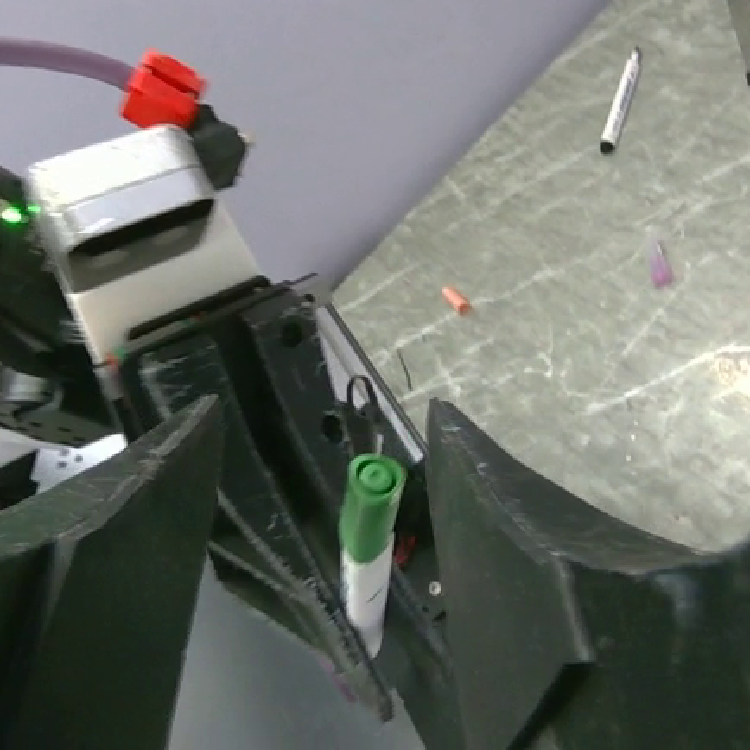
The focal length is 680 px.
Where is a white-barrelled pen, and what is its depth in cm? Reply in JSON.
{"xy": [626, 92], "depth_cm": 60.3}
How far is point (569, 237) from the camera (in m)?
0.584
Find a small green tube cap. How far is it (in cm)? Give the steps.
Pixel: (375, 477)
Opposite edges: (343, 503), (396, 515)
Apparent size = √((396 − 343)² + (515 − 503)²) = 54 px
Real size ≈ 1.2 cm
Distance from the camera = focal length × real size / apparent size = 680 × 1.2 / 54 = 15.1 cm
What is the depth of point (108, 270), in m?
0.189
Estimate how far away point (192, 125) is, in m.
0.189
